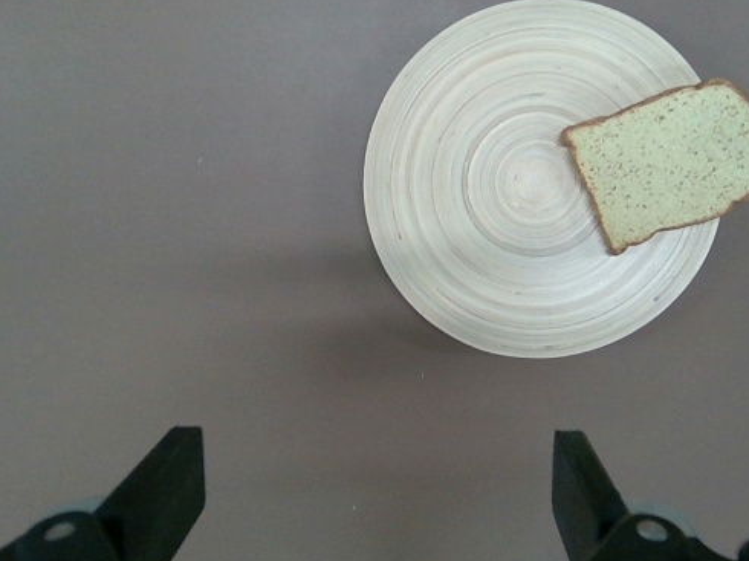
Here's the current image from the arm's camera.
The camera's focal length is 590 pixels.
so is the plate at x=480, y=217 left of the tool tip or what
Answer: No
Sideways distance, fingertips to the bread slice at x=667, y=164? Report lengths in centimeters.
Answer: Right by 21.0 centimeters
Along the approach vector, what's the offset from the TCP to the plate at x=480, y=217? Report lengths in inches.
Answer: 14.2 inches
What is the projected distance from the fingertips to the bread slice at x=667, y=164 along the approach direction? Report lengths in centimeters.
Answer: 32.0 centimeters
